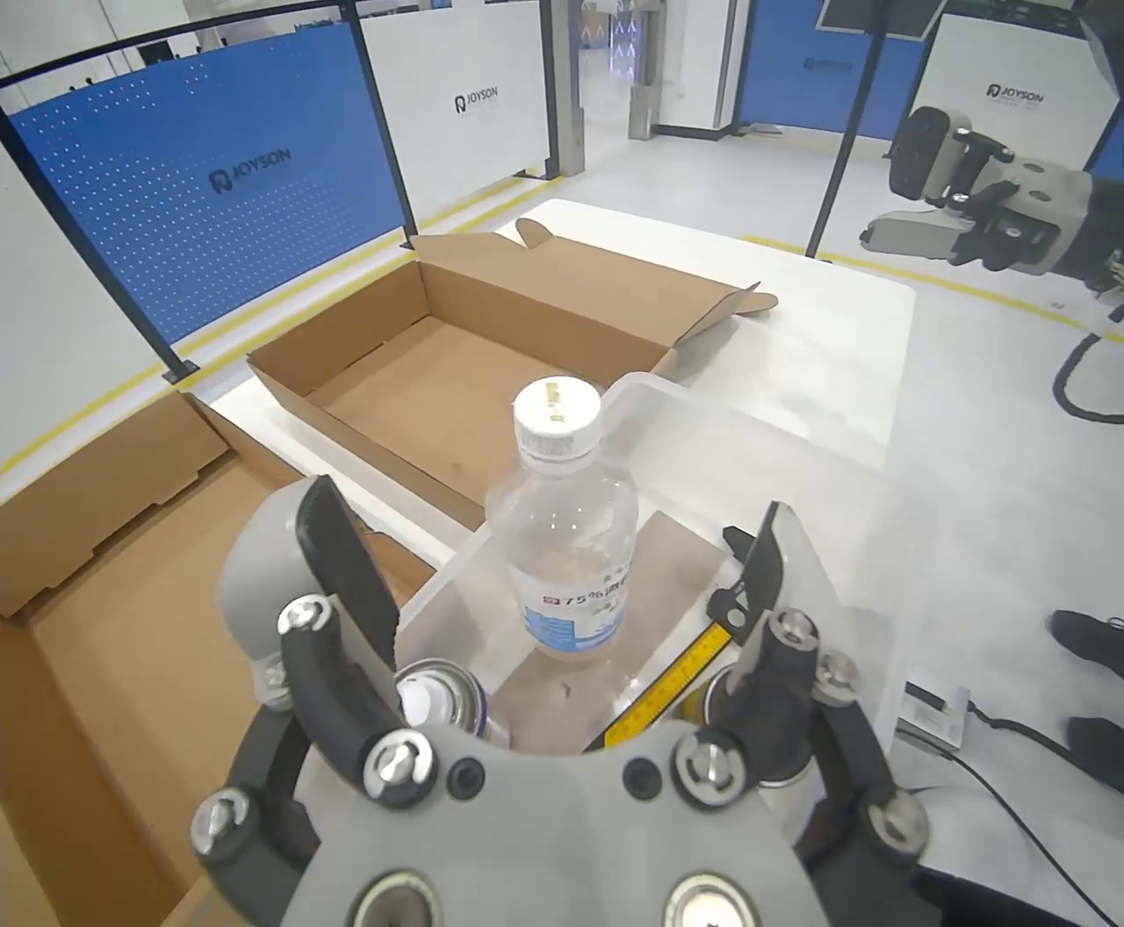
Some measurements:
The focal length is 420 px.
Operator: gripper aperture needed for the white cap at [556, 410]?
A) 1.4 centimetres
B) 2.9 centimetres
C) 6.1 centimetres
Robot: B
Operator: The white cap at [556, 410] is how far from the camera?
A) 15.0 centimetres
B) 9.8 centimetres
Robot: A
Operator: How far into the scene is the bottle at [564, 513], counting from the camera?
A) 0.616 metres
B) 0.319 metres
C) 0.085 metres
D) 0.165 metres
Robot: D
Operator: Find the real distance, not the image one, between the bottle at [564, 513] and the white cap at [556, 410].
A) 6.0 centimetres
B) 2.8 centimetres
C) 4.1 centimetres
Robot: C
